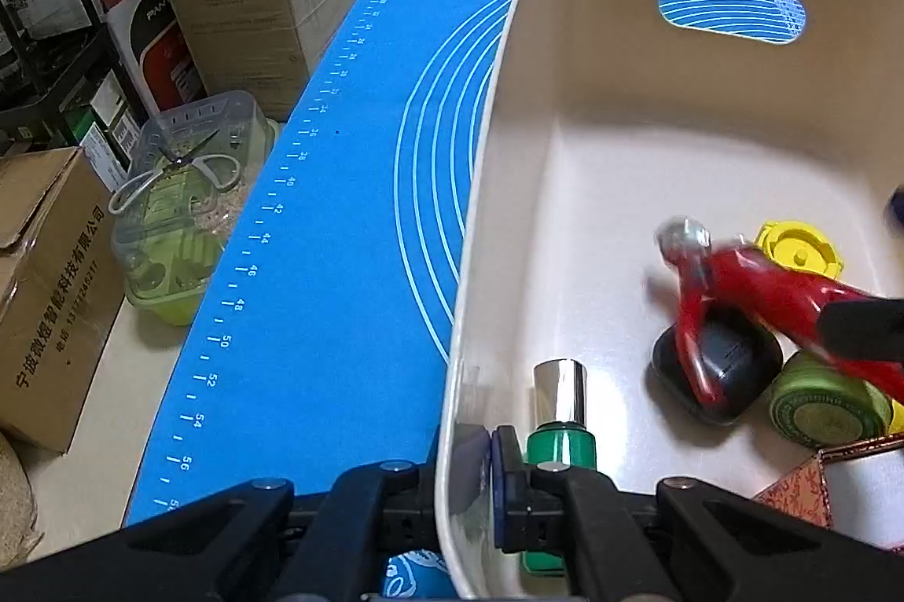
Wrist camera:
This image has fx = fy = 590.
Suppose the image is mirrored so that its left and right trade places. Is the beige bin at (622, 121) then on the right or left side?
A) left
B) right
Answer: A
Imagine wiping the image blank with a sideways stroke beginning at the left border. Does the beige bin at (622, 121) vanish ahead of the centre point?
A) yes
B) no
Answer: B
